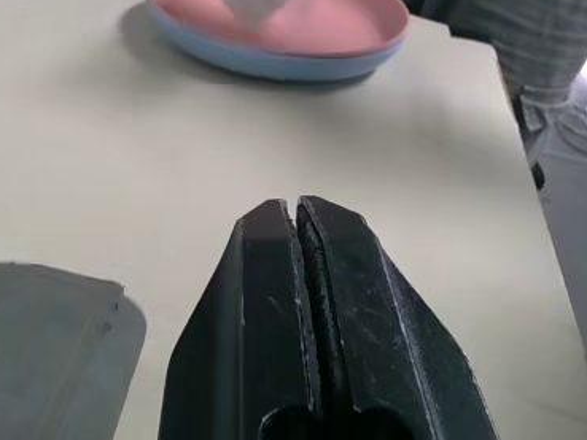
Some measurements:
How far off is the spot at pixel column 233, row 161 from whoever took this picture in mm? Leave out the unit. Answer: 318
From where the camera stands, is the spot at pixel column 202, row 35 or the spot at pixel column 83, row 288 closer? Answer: spot at pixel column 83, row 288
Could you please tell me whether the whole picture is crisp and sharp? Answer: No, the picture looks rather soft, and parts of it are blurry.
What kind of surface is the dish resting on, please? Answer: It is resting on a plain, cream-coloured tabletop.
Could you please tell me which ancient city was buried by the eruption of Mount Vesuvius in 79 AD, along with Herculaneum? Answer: That city was Pompeii.
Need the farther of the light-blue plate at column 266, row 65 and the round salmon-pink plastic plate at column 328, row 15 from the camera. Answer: round salmon-pink plastic plate
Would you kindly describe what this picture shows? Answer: A dark gripper with its jaws together is over a pale surface, with a round pink and light-blue dish holding something whitish at the top, a flat grey object at the lower left, and what looks like part of a person in grey clothing at the upper right.
